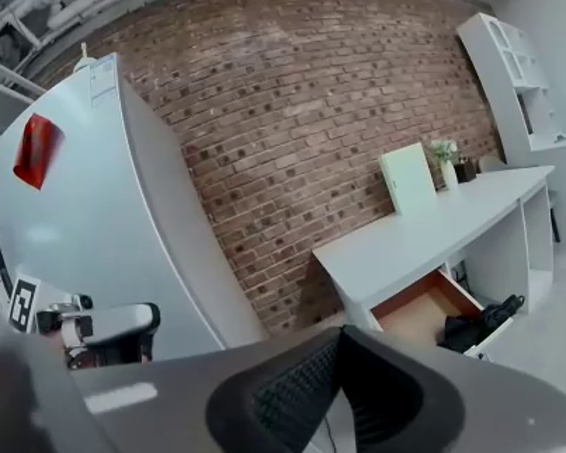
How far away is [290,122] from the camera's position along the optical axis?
103.6 centimetres

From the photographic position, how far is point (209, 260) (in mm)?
732

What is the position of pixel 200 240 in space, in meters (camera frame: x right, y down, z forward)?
(-0.275, 0.046, 0.719)

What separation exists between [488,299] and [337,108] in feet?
4.911

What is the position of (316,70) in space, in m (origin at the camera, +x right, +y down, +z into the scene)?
(0.140, -0.864, 1.017)

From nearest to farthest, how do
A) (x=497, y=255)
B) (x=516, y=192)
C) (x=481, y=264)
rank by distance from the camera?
(x=516, y=192)
(x=497, y=255)
(x=481, y=264)

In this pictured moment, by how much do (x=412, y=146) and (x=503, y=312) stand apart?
34.47 inches

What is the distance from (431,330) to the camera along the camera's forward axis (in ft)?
1.752

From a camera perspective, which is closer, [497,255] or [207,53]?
[497,255]

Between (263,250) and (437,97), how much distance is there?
1512mm

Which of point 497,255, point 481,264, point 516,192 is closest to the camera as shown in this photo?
point 516,192

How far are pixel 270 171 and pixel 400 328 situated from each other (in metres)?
0.890

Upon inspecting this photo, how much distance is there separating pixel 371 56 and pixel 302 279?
140.0 centimetres

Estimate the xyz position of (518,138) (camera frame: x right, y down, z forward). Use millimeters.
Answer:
(1689, -688, 872)

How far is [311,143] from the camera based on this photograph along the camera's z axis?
1.050 metres

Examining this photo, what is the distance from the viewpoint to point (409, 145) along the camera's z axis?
1075mm

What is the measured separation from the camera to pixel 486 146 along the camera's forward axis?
43.54 inches

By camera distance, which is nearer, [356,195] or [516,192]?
[516,192]

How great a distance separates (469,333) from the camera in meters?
0.389

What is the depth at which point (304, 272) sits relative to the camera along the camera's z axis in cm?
109.7

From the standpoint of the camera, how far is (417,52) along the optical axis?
102.6 centimetres

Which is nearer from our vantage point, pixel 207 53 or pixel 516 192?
pixel 516 192

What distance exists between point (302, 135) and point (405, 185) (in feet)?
1.931
